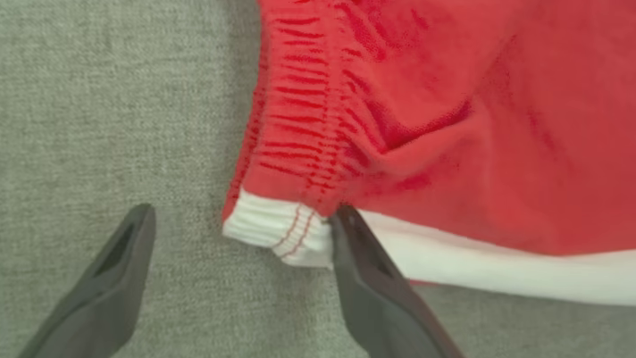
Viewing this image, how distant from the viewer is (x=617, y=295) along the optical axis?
0.137 metres

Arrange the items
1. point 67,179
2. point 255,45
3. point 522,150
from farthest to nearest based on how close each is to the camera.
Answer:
1. point 522,150
2. point 255,45
3. point 67,179

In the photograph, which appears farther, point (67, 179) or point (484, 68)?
point (484, 68)

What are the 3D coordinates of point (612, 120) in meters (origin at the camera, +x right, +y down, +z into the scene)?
(0.088, -0.018, 0.146)

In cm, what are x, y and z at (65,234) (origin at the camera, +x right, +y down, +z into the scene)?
(-5.7, 1.3, 9.1)

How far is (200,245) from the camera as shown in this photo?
101 millimetres

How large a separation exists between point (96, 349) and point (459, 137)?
0.097 meters

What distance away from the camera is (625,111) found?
0.486ft

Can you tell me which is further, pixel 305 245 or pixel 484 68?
pixel 484 68

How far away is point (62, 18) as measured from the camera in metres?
0.097

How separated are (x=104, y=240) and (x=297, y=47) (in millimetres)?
64

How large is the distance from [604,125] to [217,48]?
0.117 meters

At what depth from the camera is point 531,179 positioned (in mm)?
134

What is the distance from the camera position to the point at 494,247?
12.7cm

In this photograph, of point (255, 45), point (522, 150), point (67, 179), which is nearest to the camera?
point (67, 179)

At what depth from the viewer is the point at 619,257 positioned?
14.0 cm

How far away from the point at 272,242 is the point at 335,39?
0.167 ft

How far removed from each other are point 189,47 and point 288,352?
0.261ft

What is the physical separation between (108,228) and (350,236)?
0.179 ft

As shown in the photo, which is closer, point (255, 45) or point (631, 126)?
point (255, 45)

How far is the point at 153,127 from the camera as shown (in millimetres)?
101

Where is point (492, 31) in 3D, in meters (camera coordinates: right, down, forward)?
(0.046, -0.039, 0.124)

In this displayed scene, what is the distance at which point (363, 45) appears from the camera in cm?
11.5
